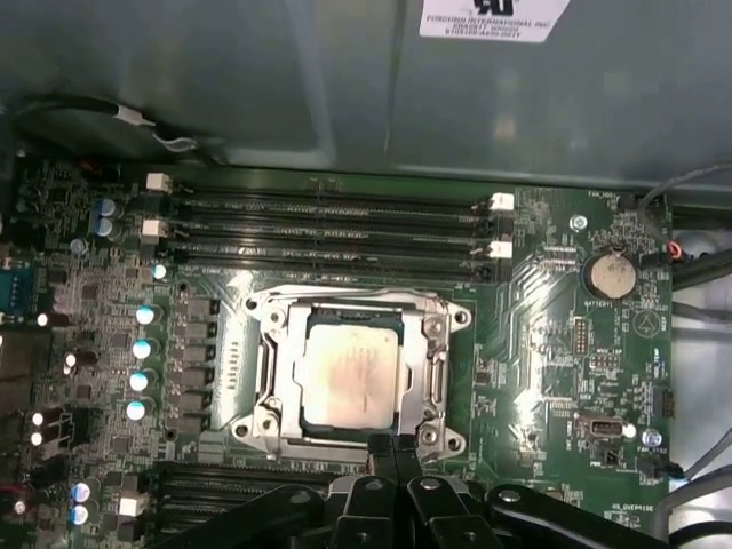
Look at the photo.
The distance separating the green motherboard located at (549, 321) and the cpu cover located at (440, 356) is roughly 53mm.
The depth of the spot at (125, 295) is 205mm.
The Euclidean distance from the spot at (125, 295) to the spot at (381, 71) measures 153mm.
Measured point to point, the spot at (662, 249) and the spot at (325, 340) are 155mm apart.
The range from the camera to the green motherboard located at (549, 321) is 204mm.
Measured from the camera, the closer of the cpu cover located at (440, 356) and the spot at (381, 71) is the spot at (381, 71).
